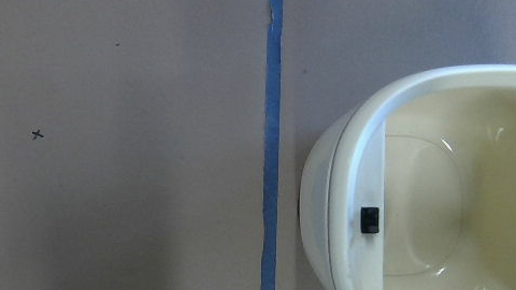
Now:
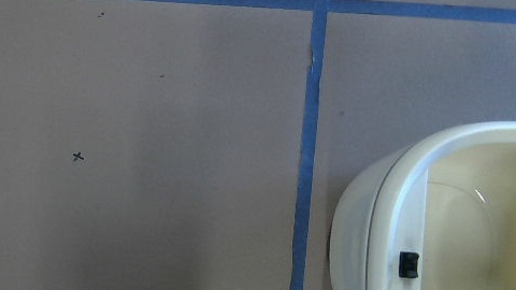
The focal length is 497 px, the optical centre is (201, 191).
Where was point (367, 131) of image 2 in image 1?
[331, 88]
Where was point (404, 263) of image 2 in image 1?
[365, 219]
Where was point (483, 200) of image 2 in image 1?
[450, 149]
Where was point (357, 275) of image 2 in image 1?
[320, 234]
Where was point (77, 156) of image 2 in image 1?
[37, 134]
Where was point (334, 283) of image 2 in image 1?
[305, 244]
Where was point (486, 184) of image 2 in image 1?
[453, 133]
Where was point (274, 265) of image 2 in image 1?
[246, 231]
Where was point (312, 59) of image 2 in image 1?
[271, 17]
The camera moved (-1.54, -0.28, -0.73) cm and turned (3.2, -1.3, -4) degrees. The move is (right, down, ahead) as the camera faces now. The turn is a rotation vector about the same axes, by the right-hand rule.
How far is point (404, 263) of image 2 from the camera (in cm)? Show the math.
Same point in image 1: (365, 219)
Lens distortion: small
Without the rotation = (365, 219) rotated by (-3.2, 1.3, 4) degrees = (375, 259)
Parallax in x = 375 - 404 = -29 px
Pixels from centre = 375 - 201 = 174 px
Depth = (focal length * move right - pixels from centre * move ahead) / parallax = (497 * (-1.54) - 174 * (-0.73)) / (-29) = (-765.38 - (-127.02)) / (-29) = -638.36 / (-29) = 22.0 cm
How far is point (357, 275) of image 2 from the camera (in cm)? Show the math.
Same point in image 1: (320, 234)
Lens distortion: small
Without the rotation = (320, 234) rotated by (-3.2, 1.3, 4) degrees = (329, 271)
Parallax in x = 329 - 357 = -28 px
Pixels from centre = 329 - 201 = 128 px
Depth = (focal length * move right - pixels from centre * move ahead) / parallax = (497 * (-1.54) - 128 * (-0.73)) / (-28) = (-765.38 - (-93.44)) / (-28) = -671.94 / (-28) = 24.0 cm
